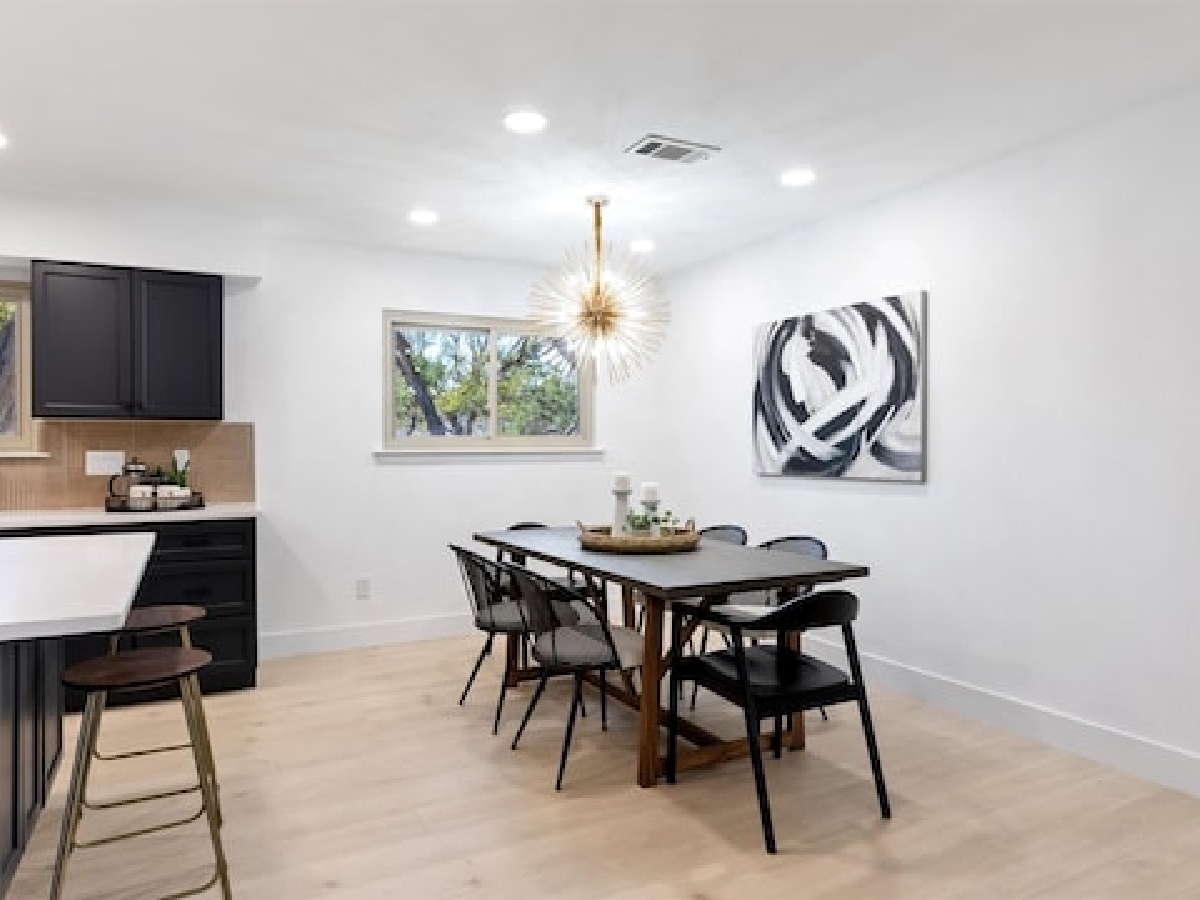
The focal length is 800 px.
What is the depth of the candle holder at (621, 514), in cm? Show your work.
Opposite edges: (622, 489), (620, 535)
Physical size ≈ 21.9 cm
Size in the image = √((622 − 620)² + (535 − 489)²) = 46 px
Depth = focal length × physical size ÷ size in the image = 800 × 21.9 ÷ 46 = 380.9 cm
